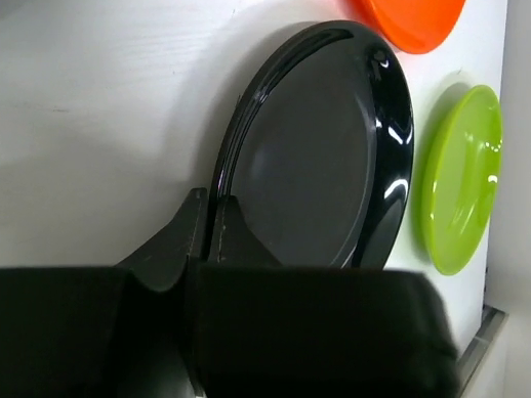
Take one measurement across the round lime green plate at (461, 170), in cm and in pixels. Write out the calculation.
Real size ~ 14.6 cm
Edges: (441, 272), (479, 86)
Apparent size = sqrt((479 - 441)**2 + (272 - 86)**2) = 190 px
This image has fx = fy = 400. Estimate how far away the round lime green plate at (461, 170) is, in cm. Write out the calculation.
Distance = focal length * real size / apparent size = 400 * 14.6 / 190 = 30.7 cm
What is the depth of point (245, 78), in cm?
16.1
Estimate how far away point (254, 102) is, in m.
0.151
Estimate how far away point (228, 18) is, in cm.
15.0
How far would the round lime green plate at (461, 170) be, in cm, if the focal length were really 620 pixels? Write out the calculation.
Distance = focal length * real size / apparent size = 620 * 14.6 / 190 = 47.6 cm
